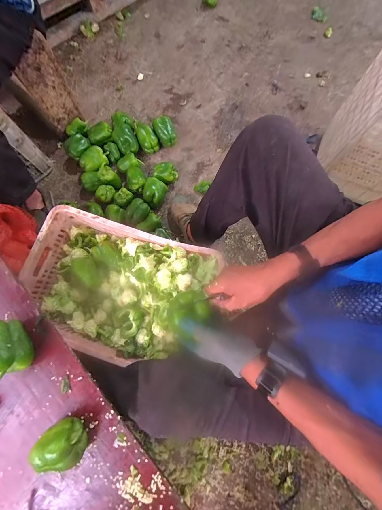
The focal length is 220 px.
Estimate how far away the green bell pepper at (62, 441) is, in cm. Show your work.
Edge pixels: (32, 446), (87, 446)
Actual span ≈ 9.9 cm
Apparent span = 87 − 32 = 55 px
Distance from the camera = focal length × actual span / apparent span = 220 × 9.9 / 55 = 39.6 cm
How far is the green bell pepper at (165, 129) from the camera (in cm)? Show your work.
Edge pixels: (158, 116), (171, 146)
Actual span ≈ 14.4 cm
Apparent span = √((171 − 158)² + (146 − 116)²) = 33 px
Distance from the camera = focal length × actual span / apparent span = 220 × 14.4 / 33 = 96.0 cm
